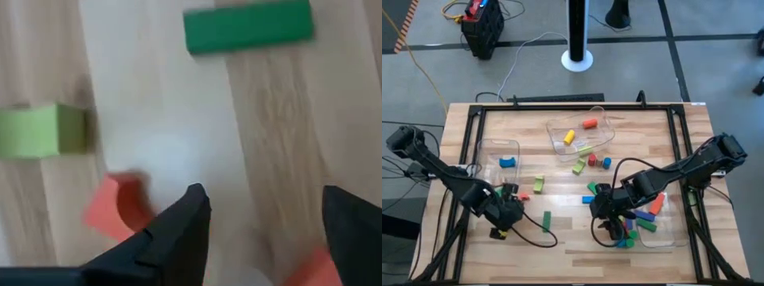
Input: how should u move the fingers to reach the orange arch block seen at (118, 203) (side, height, depth)
[A] left 7 cm, up 4 cm, forward 6 cm
[B] right 7 cm, up 4 cm, forward 6 cm
[C] right 7 cm, down 4 cm, forward 6 cm
[D] left 7 cm, down 4 cm, forward 6 cm
Output: [D] left 7 cm, down 4 cm, forward 6 cm
